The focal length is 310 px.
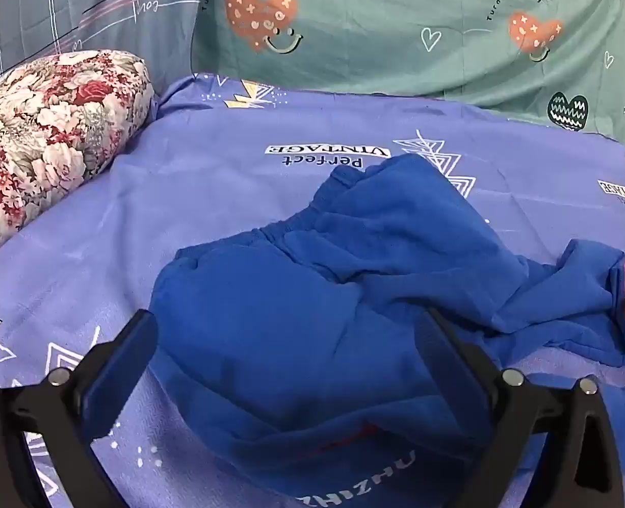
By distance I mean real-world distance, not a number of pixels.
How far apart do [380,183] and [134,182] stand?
12.77 inches

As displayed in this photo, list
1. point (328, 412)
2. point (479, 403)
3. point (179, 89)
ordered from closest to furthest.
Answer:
point (479, 403) < point (328, 412) < point (179, 89)

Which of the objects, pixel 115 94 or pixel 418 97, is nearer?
pixel 115 94

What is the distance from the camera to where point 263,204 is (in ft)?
1.11

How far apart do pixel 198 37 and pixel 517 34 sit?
69.3cm

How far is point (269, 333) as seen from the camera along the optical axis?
187mm

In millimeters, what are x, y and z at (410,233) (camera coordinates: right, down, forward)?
(74, -14, 228)

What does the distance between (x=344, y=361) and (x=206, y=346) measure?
8.4cm

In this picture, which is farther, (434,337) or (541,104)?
(541,104)

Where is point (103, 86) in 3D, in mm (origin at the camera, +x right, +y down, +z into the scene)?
(-349, -275, 388)

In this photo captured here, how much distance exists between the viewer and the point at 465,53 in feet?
1.58

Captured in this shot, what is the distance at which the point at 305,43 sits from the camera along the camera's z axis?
516 millimetres

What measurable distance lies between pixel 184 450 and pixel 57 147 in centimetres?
42.3

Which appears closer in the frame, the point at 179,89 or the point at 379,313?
the point at 379,313

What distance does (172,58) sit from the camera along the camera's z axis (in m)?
0.49

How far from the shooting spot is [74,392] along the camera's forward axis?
6.0cm

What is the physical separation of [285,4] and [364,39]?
0.17 meters

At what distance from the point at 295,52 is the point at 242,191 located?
37.6cm

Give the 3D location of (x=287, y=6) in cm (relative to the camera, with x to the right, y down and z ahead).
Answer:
(-3.8, -46.7, 46.2)

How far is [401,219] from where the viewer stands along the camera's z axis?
0.23 metres

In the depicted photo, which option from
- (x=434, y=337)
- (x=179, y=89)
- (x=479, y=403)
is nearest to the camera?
(x=479, y=403)

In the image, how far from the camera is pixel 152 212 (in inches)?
12.90

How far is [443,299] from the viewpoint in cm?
20.0
